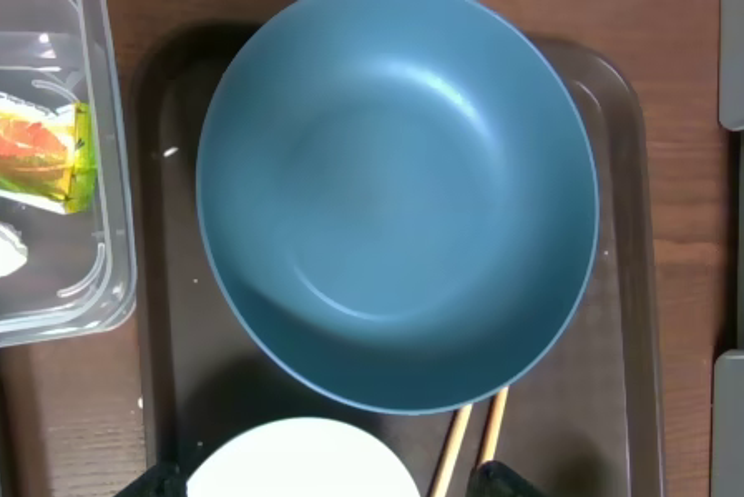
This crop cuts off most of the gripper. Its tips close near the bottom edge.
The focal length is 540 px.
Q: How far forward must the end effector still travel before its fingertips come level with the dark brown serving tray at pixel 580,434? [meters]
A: 0.189 meters
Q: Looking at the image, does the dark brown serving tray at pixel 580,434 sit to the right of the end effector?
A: Yes
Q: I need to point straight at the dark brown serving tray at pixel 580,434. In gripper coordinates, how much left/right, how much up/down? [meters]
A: Right by 0.157 meters, down by 0.147 meters
